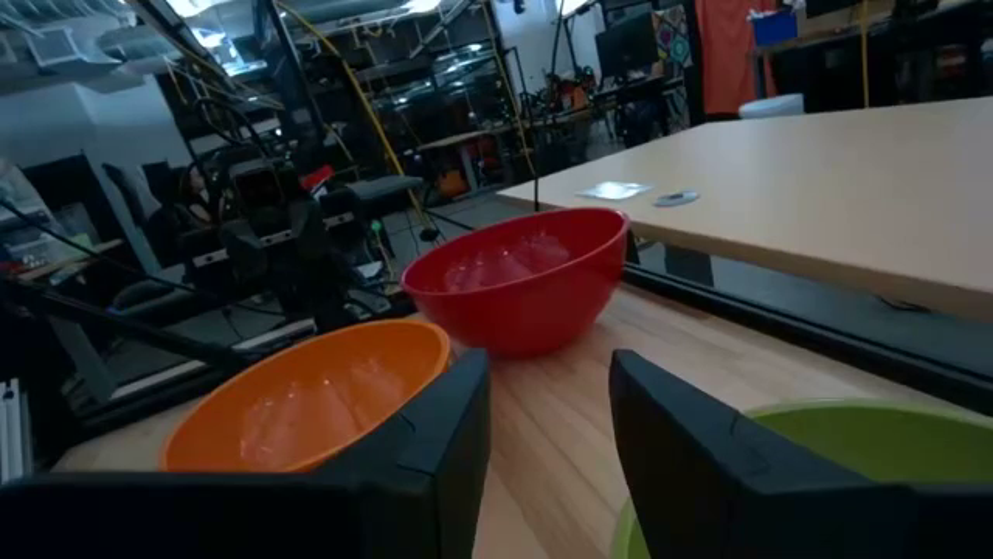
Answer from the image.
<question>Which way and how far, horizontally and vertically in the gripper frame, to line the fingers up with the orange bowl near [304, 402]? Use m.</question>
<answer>0.184 left and 0.202 down</answer>
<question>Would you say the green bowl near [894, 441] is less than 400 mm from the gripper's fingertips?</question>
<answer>Yes.</answer>
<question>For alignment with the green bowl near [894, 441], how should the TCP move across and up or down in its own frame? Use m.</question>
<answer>0.168 right and 0.092 down</answer>
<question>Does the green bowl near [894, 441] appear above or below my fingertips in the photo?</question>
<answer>Below.</answer>
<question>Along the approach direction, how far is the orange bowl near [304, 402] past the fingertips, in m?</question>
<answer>0.283</answer>
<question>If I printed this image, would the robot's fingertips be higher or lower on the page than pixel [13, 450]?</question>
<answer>Higher.</answer>
